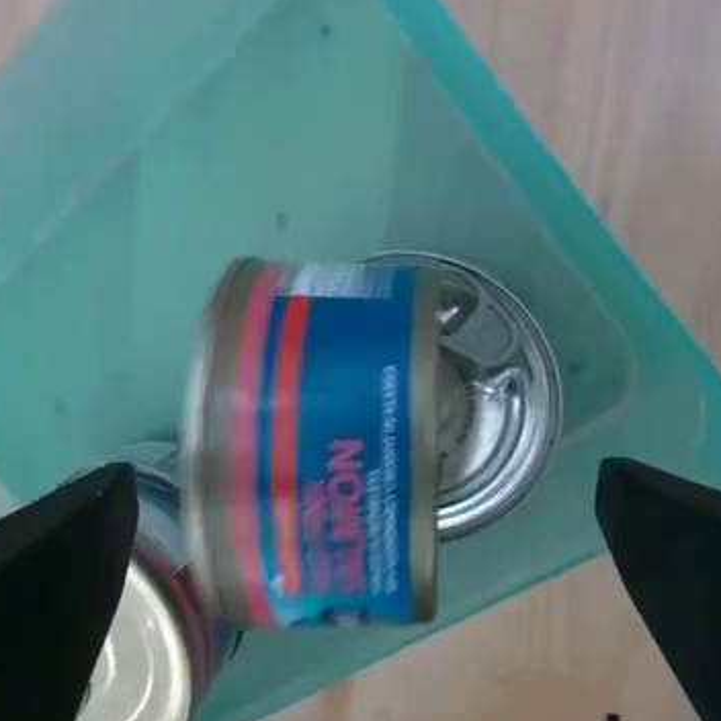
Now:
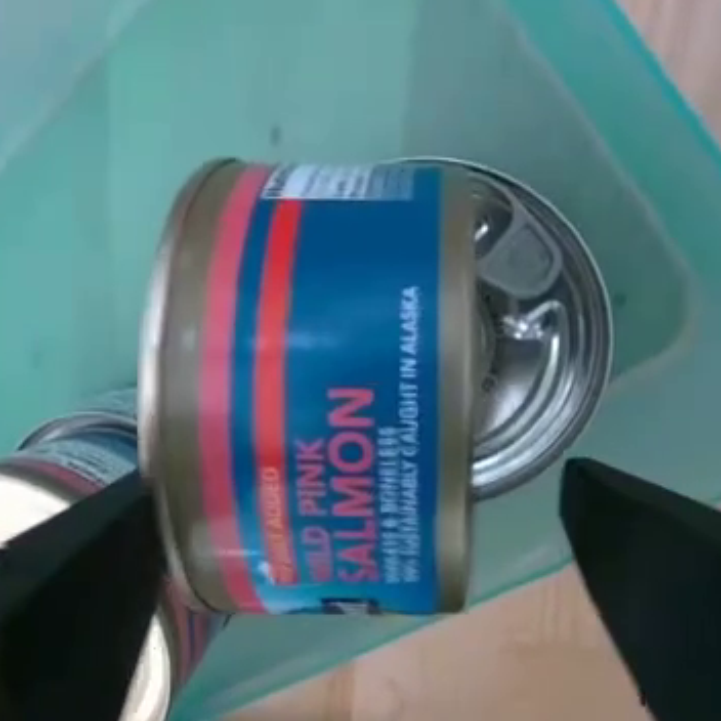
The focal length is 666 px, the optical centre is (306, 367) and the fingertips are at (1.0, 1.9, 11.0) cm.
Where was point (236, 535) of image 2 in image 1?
[257, 554]
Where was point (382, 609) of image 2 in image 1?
[370, 618]
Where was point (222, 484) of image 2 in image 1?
[247, 513]
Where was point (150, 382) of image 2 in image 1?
[198, 434]
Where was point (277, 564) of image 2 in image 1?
[288, 577]
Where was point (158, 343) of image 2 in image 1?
[204, 405]
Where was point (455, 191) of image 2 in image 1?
[426, 289]
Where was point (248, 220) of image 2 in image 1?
[268, 310]
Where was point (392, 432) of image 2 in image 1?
[378, 473]
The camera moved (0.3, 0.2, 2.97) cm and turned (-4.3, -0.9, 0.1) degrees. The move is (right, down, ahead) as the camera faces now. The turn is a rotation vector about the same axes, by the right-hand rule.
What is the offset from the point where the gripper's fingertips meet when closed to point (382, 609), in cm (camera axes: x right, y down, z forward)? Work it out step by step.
In image 1: (370, 618)
Lens distortion: small
Without the rotation = (370, 618) rotated by (4.3, 0.9, -0.1) degrees = (379, 563)
Shift in y = 563 - 609 = -46 px
Pixels from centre = 563 - 367 = 196 px
Depth = (focal length * move down - pixels from centre * move ahead) / shift = (666 * 0.2 - 196 * 2.97) / (-46) = (133.2 - 582.12) / (-46) = -448.92 / (-46) = 9.8 cm
Right of the camera = (x - centre x) * depth / focal length = (382 - 306) * 9.8 / 666 = 1.1 cm
Down from the camera = (y - centre y) * depth / focal length = (609 - 367) * 9.8 / 666 = 3.6 cm
Offset = (right, down, depth) - fingertips = (1.1, 3.6, 9.8) - (1.0, 1.9, 11.0) = (0.1, 1.7, -1.2) cm
Between the fingers? maybe
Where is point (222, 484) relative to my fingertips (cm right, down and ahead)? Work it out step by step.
In image 1: (247, 513)
Lens distortion: small
Without the rotation = (247, 513) rotated by (4.3, 0.9, -0.1) degrees = (258, 461)
Shift in x = 258 - 222 = 36 px
Pixels from centre = 258 - 306 = -48 px
Depth = (focal length * move right - pixels from centre * move ahead) / shift = (666 * 0.3 - (-48) * 2.97) / 36 = (199.8 - (-142.56)) / 36 = 342.36 / 36 = 9.5 cm
Right of the camera = (x - centre x) * depth / focal length = (222 - 306) * 9.5 / 666 = -1.2 cm
Down from the camera = (y - centre y) * depth / focal length = (484 - 367) * 9.5 / 666 = 1.7 cm
Offset = (right, down, depth) - fingertips = (-1.2, 1.7, 9.5) - (1.0, 1.9, 11.0) = (-2.2, -0.2, -1.5) cm
Between the fingers? maybe
